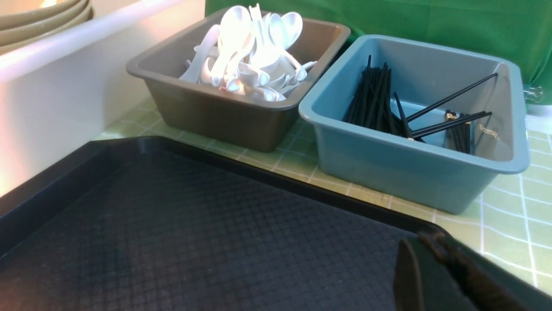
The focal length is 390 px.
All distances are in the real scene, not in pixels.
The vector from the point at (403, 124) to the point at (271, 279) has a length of 25.8 cm.
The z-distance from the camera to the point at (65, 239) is 37.9 cm.
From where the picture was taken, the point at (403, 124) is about 48.6 cm away.
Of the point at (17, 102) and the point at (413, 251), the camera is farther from the point at (17, 102).
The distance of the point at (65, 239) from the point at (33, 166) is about 11.2 cm.
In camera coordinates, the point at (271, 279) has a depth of 35.0 cm.
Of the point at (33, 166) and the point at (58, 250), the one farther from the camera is the point at (33, 166).
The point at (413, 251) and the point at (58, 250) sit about 37.1 cm from each other.
